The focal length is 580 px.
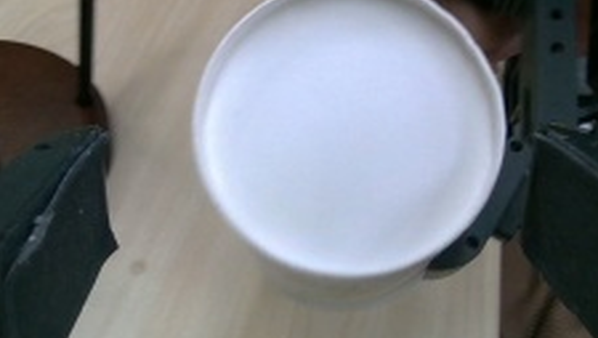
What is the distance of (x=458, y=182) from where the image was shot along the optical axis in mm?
98

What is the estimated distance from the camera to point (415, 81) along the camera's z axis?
0.330ft

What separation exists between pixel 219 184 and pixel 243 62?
0.02 metres

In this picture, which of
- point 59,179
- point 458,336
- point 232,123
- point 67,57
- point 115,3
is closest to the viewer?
point 59,179

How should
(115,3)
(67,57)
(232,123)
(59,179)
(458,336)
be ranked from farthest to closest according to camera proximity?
(115,3) > (67,57) > (458,336) > (232,123) > (59,179)

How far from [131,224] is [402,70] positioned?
0.17 m

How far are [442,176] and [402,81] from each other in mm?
18

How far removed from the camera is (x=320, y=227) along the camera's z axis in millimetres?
99

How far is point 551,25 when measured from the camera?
0.16 meters

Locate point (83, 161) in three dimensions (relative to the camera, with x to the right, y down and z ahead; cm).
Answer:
(-3.4, -0.1, 8.9)

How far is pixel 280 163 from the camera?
0.10m

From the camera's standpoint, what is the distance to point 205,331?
0.22 meters

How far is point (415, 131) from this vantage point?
0.10 metres

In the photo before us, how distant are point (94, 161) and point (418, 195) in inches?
2.14

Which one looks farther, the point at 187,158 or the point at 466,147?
the point at 187,158

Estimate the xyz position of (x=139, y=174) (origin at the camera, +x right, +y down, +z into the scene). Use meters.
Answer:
(-0.071, 0.002, 0.254)

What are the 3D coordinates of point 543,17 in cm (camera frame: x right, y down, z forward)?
(6.6, -4.1, 15.7)

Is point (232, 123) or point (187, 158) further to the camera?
point (187, 158)

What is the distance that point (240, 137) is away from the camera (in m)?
0.10

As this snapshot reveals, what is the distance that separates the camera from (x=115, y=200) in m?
0.24

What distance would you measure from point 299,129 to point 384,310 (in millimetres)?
162

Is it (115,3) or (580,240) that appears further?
(115,3)

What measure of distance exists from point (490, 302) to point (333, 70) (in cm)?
19.2
